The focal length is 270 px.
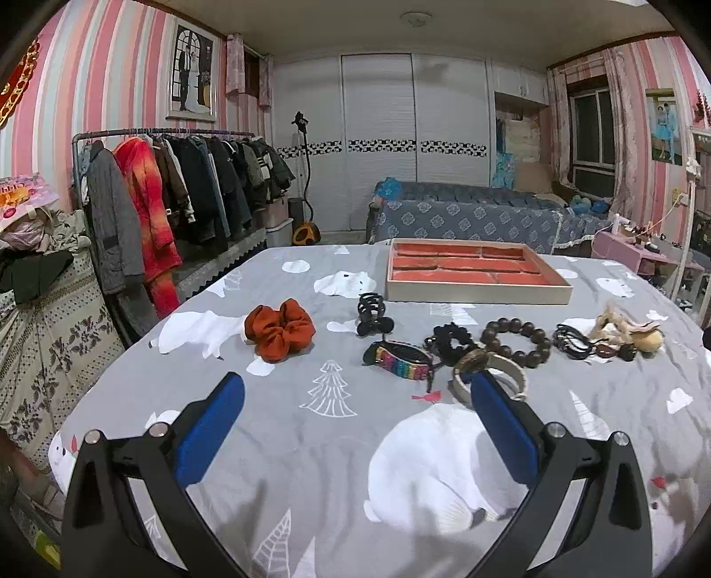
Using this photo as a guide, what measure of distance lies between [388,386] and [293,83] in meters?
3.968

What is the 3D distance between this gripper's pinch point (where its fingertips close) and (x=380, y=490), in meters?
0.114

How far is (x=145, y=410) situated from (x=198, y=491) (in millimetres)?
124

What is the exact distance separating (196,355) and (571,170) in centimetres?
407.5

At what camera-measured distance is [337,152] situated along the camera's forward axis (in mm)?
3260

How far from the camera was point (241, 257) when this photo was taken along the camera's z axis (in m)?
2.172

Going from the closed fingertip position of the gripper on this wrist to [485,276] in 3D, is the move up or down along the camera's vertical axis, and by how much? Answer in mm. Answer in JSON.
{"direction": "up", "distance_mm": 65}

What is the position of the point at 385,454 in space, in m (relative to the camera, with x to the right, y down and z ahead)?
(0.024, 0.129, 0.189)

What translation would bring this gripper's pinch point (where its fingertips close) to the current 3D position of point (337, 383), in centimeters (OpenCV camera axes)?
(-1.8, 5.8, 13.6)

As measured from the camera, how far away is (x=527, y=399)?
0.218 meters

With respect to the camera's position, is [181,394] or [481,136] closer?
[181,394]

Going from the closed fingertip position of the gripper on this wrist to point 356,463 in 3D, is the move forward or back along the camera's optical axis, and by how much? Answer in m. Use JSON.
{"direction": "forward", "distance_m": 0.052}

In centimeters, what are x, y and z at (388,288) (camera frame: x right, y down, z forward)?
(4.9, -0.5, 41.4)

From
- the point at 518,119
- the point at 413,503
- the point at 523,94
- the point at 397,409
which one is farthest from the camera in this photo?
the point at 518,119

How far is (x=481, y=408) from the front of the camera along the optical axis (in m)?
0.094

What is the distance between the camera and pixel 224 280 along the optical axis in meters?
0.484

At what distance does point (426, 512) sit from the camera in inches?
5.46

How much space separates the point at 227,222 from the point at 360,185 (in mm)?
2164

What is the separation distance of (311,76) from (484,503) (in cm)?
405.6

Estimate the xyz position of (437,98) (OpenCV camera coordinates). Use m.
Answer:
(1.038, -2.481, 2.757)

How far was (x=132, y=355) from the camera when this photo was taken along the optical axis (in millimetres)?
284

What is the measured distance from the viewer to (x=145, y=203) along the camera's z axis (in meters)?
0.908

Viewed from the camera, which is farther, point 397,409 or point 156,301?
point 156,301

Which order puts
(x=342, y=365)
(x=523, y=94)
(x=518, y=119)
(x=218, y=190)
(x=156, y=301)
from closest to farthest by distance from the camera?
(x=342, y=365) < (x=156, y=301) < (x=218, y=190) < (x=523, y=94) < (x=518, y=119)

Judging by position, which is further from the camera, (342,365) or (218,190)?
(218,190)

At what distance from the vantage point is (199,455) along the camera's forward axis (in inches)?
2.47

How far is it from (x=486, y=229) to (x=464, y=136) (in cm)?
222.0
